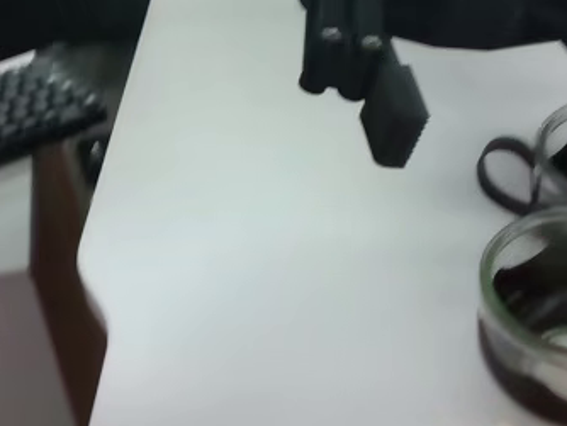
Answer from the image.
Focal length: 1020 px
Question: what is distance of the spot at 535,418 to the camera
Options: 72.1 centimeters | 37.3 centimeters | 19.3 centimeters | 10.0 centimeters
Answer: 37.3 centimeters

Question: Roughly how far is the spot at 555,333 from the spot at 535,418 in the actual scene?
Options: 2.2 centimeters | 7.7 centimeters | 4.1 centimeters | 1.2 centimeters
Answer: 4.1 centimeters

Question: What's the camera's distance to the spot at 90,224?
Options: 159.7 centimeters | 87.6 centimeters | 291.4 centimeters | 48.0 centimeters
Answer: 48.0 centimeters

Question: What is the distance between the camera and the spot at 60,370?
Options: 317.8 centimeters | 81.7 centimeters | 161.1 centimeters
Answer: 81.7 centimeters

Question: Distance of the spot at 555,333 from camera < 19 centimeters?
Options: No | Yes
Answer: No

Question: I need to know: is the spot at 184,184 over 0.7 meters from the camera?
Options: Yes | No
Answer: No

